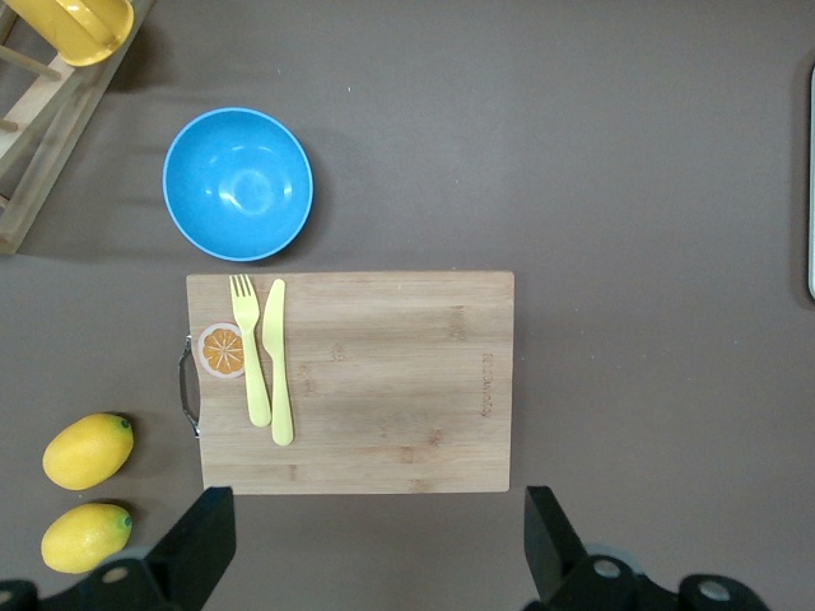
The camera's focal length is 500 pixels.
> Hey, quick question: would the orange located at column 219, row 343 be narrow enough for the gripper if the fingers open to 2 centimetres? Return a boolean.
false
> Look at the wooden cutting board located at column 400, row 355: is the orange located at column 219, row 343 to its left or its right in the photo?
left
